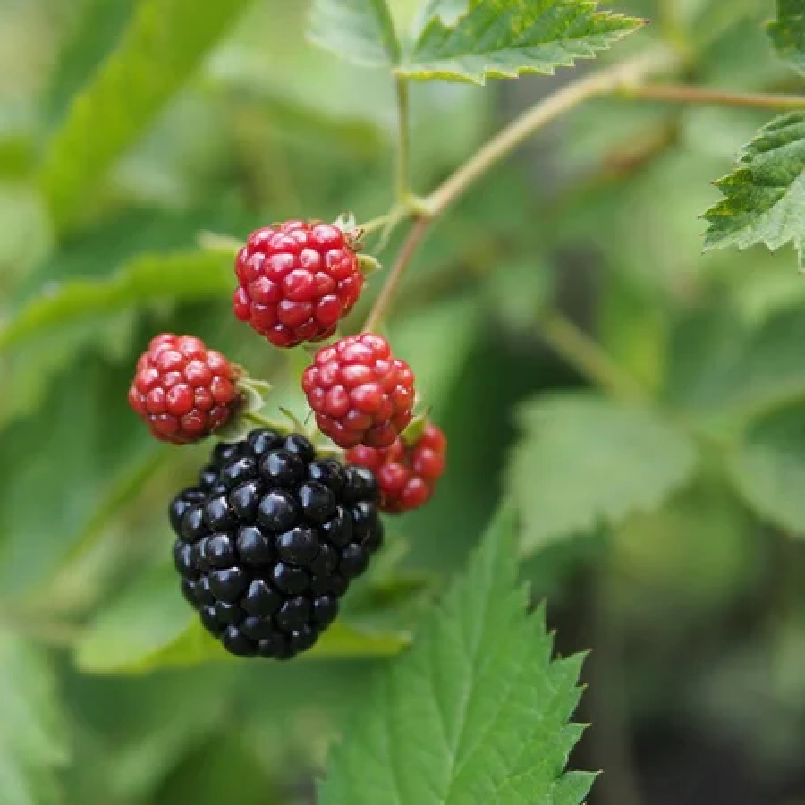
**Question:** From this vantage point, how far off is the ripe black blackberry at column 272, row 542?
**Answer:** 152 millimeters

**Question:** Distance of the blackberry stem at column 507, row 147 from the lens?
**Answer:** 171 millimeters

**Question:** Compared with the point at column 305, row 322, is the point at column 791, row 324 closer to the camera?
**Answer:** Nope

